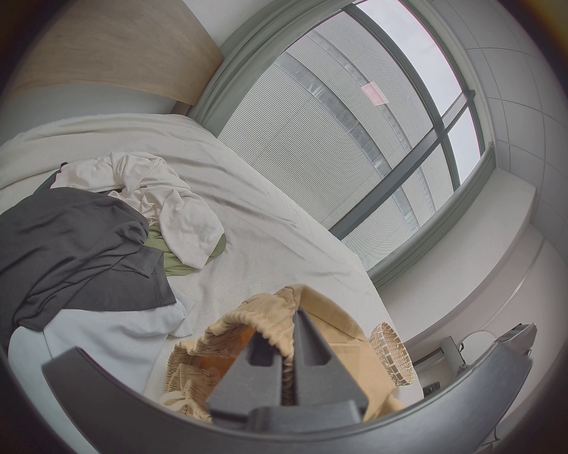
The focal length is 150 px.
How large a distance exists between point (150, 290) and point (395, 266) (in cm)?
208.1

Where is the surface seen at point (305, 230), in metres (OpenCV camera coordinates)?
(0.120, 0.020, 0.834)

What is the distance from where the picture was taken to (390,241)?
59.12 inches

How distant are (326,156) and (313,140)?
166mm

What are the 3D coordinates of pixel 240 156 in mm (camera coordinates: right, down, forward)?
(-332, -545, 1101)

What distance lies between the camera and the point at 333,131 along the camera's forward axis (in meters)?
1.050

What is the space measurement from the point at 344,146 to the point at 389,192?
586 mm

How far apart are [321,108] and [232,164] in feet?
2.688

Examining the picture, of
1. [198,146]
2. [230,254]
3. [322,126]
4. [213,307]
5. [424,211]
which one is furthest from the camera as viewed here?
[424,211]

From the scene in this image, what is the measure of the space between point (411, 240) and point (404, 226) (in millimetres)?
185

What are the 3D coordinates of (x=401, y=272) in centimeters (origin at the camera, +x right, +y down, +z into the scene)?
(147.2, 56.9, 156.4)

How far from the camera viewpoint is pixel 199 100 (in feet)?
2.491

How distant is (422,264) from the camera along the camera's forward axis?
143.5 cm

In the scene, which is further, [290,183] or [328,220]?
[328,220]

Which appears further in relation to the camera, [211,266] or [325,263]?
[325,263]

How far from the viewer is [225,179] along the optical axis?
56.5 centimetres

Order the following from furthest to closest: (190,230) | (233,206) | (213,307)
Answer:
(233,206), (190,230), (213,307)

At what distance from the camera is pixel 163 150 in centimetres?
37.9

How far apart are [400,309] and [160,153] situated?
2.340m

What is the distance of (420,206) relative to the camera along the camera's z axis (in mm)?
1307

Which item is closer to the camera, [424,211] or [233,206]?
[233,206]

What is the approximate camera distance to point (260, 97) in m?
0.894

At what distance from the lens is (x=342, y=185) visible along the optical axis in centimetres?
129.0
